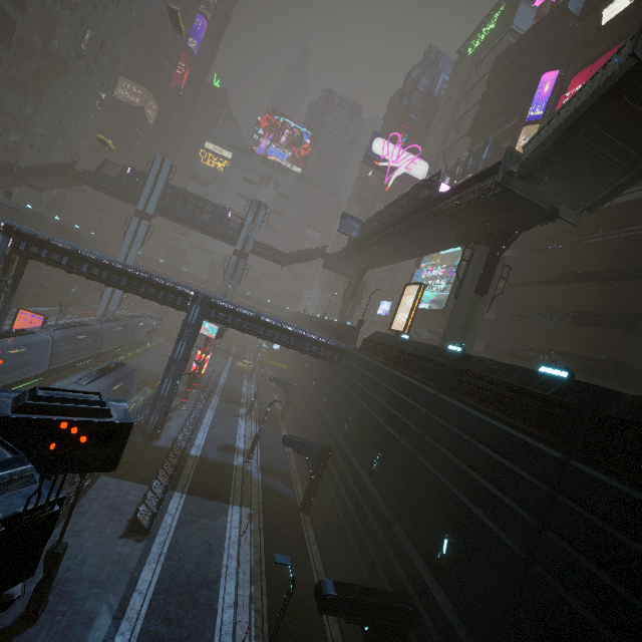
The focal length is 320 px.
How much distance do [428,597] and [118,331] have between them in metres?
40.2

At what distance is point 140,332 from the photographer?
158 ft

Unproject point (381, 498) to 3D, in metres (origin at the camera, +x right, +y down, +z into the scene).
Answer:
(3.03, 8.83, 16.02)

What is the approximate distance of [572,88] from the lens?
26234mm

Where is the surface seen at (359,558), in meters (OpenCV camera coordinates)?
(1.86, 11.40, 15.43)

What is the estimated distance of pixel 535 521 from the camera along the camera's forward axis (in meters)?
8.61

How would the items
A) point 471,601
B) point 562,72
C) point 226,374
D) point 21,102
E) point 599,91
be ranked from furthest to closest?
point 21,102 > point 226,374 > point 562,72 > point 599,91 > point 471,601

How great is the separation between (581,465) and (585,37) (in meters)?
40.7

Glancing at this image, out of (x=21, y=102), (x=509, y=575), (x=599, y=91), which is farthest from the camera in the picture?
(x=21, y=102)

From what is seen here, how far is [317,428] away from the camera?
27.5 metres

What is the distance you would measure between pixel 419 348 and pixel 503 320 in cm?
1284

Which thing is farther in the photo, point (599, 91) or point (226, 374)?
point (226, 374)

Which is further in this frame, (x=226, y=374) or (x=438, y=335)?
(x=226, y=374)

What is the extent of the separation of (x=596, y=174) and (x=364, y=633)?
21.7 m

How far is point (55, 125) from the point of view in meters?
60.9

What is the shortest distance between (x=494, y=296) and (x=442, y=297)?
1527cm

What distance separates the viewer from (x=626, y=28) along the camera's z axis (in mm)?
26672

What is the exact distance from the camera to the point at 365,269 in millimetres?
44062

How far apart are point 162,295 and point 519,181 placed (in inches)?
945

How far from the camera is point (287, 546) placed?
62.4ft

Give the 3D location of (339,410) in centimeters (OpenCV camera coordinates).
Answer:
(144, 695, 2486)

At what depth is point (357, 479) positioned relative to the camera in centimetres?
1808

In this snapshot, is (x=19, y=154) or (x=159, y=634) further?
(x=19, y=154)
